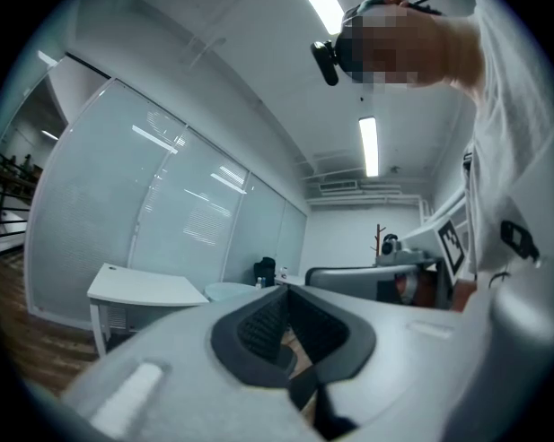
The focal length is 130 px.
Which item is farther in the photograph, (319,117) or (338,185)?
(338,185)

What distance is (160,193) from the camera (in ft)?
4.06

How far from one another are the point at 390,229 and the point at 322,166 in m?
2.38

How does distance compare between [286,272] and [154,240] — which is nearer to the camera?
[154,240]

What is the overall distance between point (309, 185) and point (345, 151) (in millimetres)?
1563

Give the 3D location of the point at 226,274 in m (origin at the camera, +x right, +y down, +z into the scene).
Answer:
(-0.785, 0.840, 1.962)

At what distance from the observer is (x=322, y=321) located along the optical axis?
0.220ft

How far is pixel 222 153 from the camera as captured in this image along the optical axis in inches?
72.66

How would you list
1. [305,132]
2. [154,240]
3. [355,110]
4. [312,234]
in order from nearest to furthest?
[154,240], [355,110], [305,132], [312,234]

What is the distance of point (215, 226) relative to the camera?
1829mm

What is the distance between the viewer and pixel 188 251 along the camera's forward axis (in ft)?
4.97

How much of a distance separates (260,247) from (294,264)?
57.04 inches

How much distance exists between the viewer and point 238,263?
7.036ft

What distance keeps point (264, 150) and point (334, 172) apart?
1.67 metres

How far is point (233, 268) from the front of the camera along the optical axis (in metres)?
2.06

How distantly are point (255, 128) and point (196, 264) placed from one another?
2.56 metres

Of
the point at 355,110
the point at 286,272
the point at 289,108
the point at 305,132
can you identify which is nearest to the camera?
the point at 355,110

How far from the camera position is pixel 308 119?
82.64 inches

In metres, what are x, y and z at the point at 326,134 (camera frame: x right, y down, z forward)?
(0.958, -1.712, 2.285)

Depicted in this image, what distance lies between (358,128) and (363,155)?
70.9 cm

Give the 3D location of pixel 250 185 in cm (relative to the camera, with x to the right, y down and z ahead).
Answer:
(-46.4, -64.0, 234.1)

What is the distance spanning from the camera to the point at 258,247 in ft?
8.25

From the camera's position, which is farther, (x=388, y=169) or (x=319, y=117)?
(x=388, y=169)
